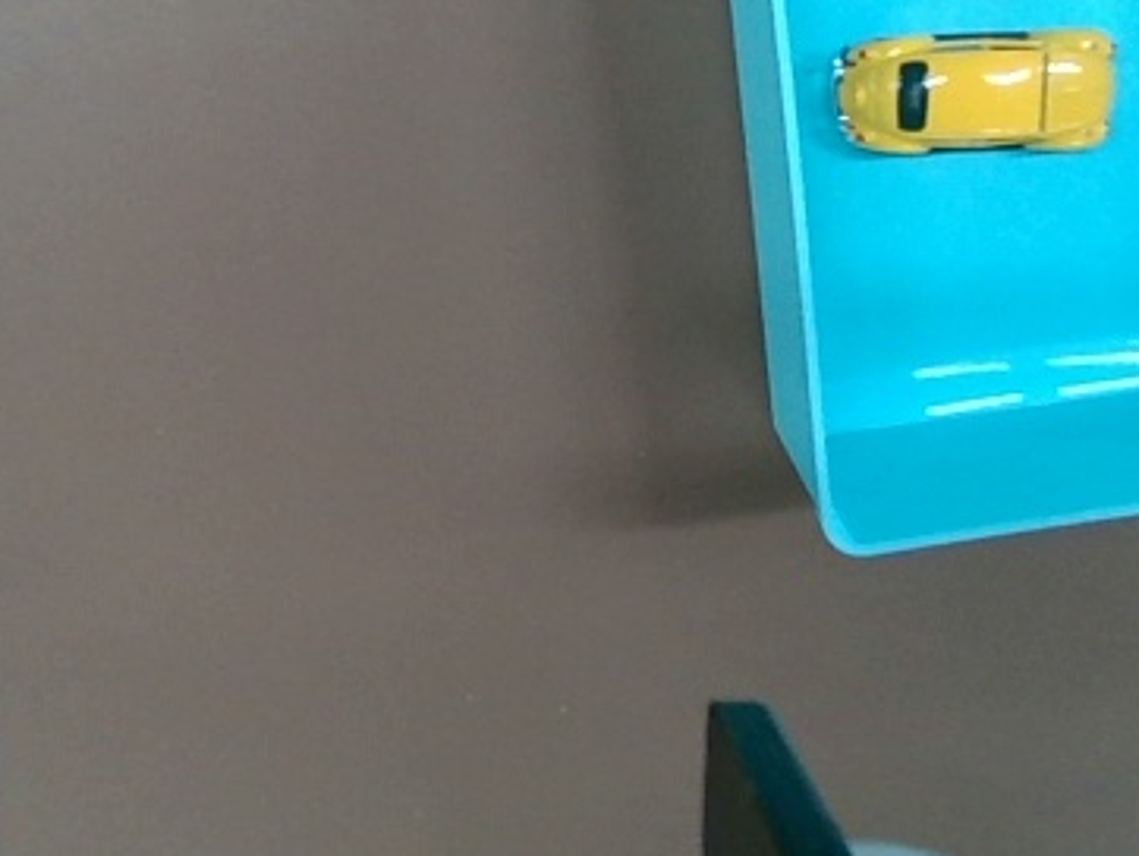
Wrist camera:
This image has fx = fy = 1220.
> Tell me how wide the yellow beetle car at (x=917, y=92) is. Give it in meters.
0.043 meters or so.
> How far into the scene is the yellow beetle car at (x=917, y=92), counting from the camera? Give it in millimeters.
It's about 462 millimeters away.
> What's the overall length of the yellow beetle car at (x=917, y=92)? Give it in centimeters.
It comes to about 10.3 centimeters.
